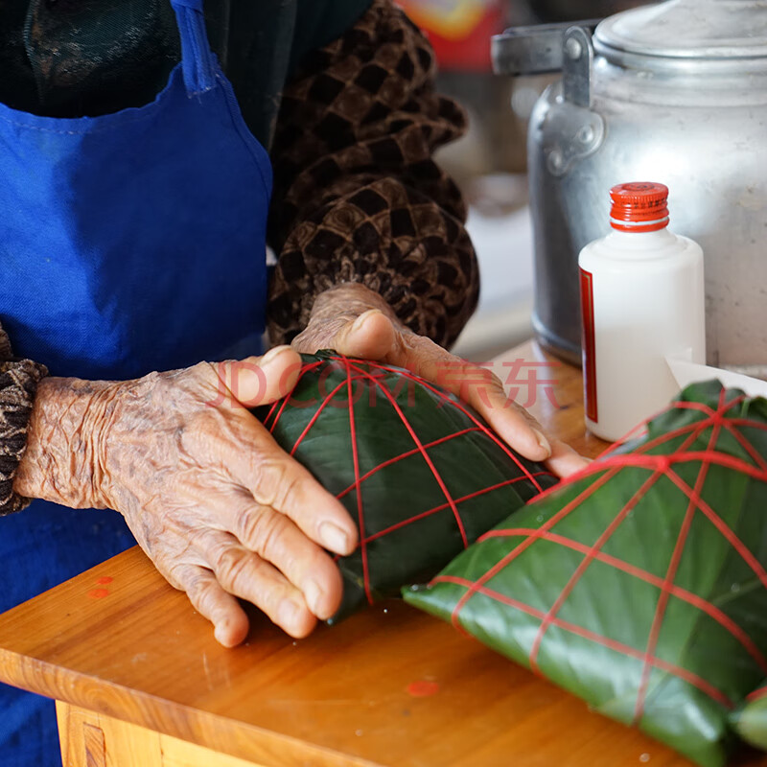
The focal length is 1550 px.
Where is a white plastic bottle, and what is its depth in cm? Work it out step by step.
Pixel: (638, 311)
Edges: (622, 435), (651, 184)
Size in pixels = √((651 − 622)² + (435 − 184)²) = 253 px
True size ≈ 15.3 cm
Depth = focal length × true size ÷ size in pixels = 1550 × 15.3 ÷ 253 = 93.7 cm
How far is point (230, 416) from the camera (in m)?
0.84
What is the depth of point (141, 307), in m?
1.00
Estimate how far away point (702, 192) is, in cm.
96.7
